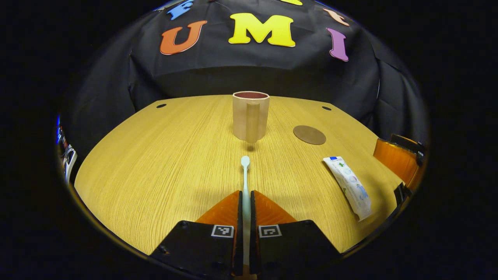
If a finger tracing straight across the picture must touch the white toothpaste tube before the beige cup, does it start from the right or left?
a. left
b. right
=> b. right
Scanning this photo from bottom to top, which of the white toothpaste tube or the beige cup do you reach last?
a. the white toothpaste tube
b. the beige cup
=> b. the beige cup
From the camera's view, does putting your hand on the left side of the white toothpaste tube and pushing move the white toothpaste tube toward the beige cup?
a. no
b. yes
=> a. no
If the items were numbered upward starting from the bottom of the picture, which of the white toothpaste tube or the beige cup gets the smaller number?
a. the white toothpaste tube
b. the beige cup
=> a. the white toothpaste tube
